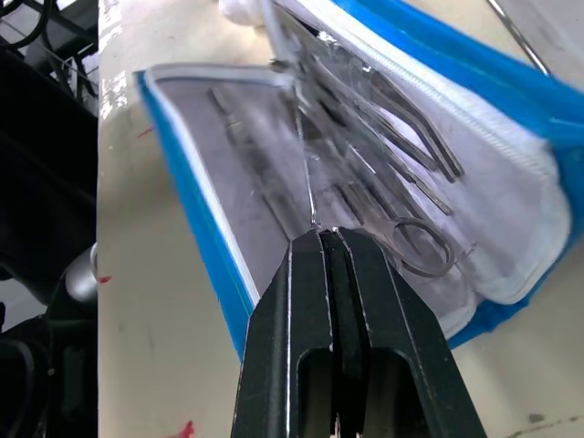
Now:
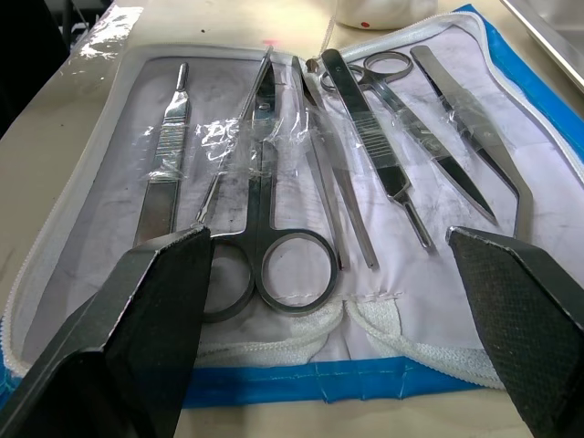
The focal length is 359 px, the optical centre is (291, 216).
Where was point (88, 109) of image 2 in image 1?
[142, 211]
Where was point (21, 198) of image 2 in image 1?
[137, 298]
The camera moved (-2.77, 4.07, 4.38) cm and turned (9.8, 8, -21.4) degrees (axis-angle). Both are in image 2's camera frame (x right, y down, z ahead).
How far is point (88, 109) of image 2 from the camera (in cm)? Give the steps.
Match in image 1: (142, 211)
Lens distortion: small
Without the rotation = (142, 211) rotated by (-9.8, -8, 21.4) degrees = (82, 205)
Disparity in y = 205 - 109 = 96 px
Pixels from centre = 205 - 216 = -11 px
Depth = (focal length * move down - pixels from centre * move ahead) / disparity = (359 * 4.07 - (-11) * 4.38) / 96 = (1461.13 - (-48.18)) / 96 = 1509.31 / 96 = 15.7 cm
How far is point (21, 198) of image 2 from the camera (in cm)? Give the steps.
Match in image 1: (137, 298)
Lens distortion: small
Without the rotation = (137, 298) rotated by (-9.8, -8, 21.4) degrees = (31, 293)
Disparity in y = 293 - 198 = 95 px
Pixels from centre = 293 - 216 = 77 px
Depth = (focal length * move down - pixels from centre * move ahead) / disparity = (359 * 4.07 - 77 * 4.38) / 95 = (1461.13 - 337.26) / 95 = 1123.87 / 95 = 11.8 cm
